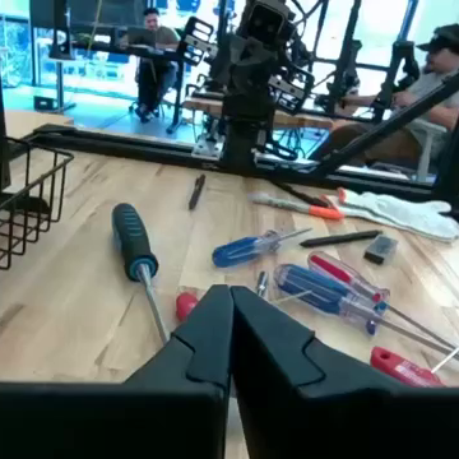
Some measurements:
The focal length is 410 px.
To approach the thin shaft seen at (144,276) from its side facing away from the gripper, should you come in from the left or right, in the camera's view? left
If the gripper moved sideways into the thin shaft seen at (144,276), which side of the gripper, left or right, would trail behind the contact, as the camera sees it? right
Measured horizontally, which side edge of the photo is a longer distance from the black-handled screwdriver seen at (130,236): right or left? right
